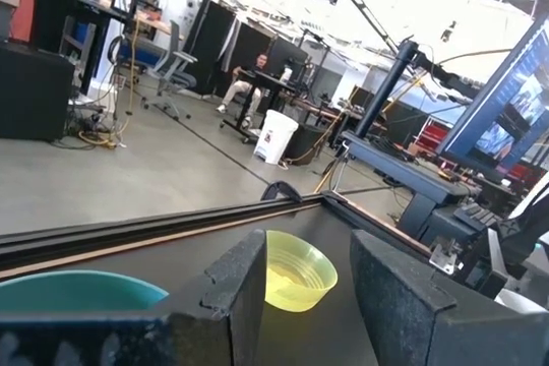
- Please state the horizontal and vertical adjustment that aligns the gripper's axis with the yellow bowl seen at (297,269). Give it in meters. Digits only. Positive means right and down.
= (0.014, 0.212)
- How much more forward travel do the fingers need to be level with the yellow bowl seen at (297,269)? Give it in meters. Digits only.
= 0.298
